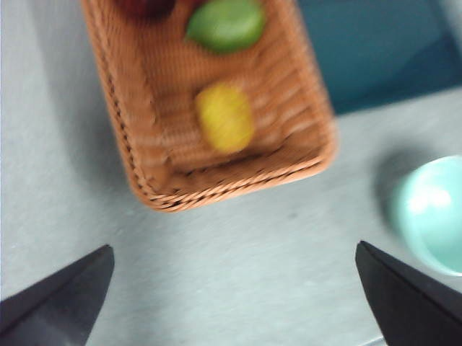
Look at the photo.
**Question:** What move in the gripper's own frame would carry the fingertips to the basket at pixel (x=171, y=115)?
**Answer:** 7.0 centimeters to the left; 0.7 centimeters up; 24.2 centimeters forward

**Question:** How far in the gripper's pointing direction does the bowl at pixel (x=433, y=215) lie beyond the fingertips?
**Answer:** 24.2 centimeters

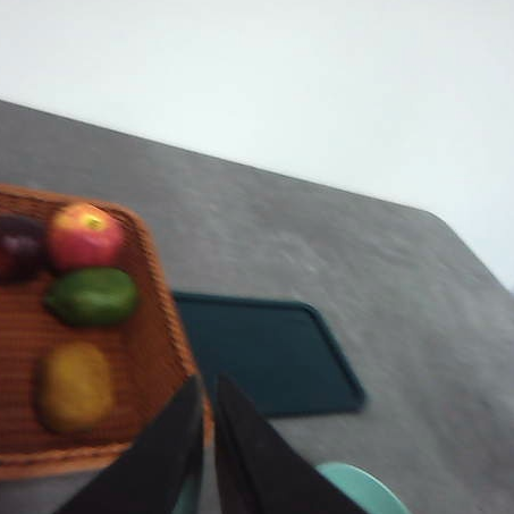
**Question:** How far in the gripper's pointing direction does the yellow-brown fruit at pixel (x=76, y=387) lie beyond the fingertips?
**Answer:** 22.3 centimeters

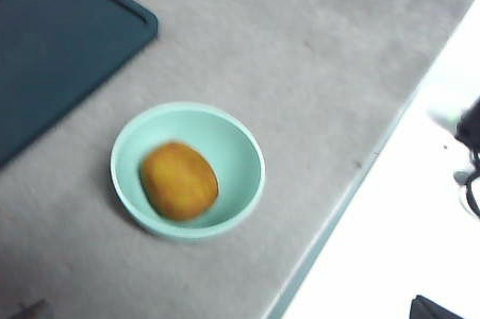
**Question:** How far in the gripper's pointing direction does the orange-brown fruit at pixel (x=180, y=180) lie beyond the fingertips?
**Answer:** 26.1 centimeters

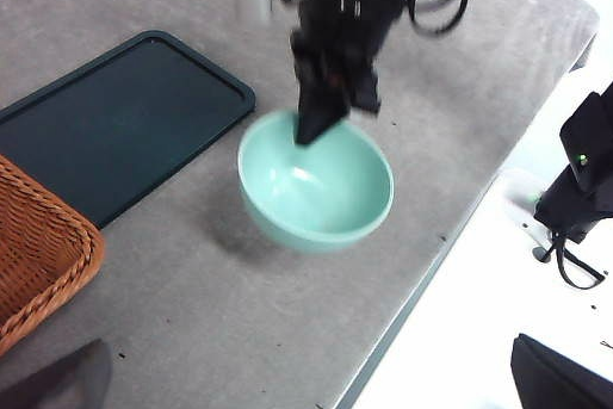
**Question:** How far in the gripper's pointing direction does the wicker basket at pixel (x=31, y=258) lie beyond the fingertips?
**Answer:** 29.6 centimeters

